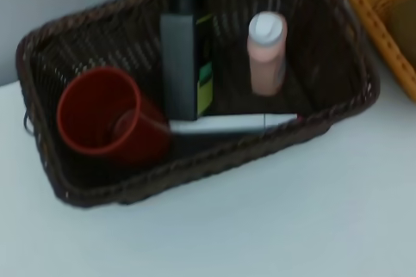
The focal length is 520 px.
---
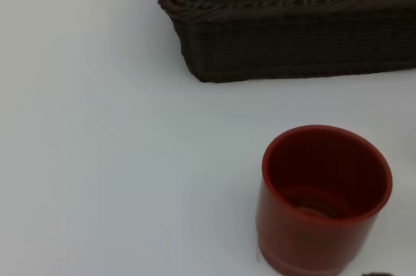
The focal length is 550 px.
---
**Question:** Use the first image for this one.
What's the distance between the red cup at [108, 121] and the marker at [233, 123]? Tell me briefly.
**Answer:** approx 125 mm

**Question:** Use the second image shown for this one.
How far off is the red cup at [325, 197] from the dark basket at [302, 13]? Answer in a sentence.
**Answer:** It's about 162 mm.

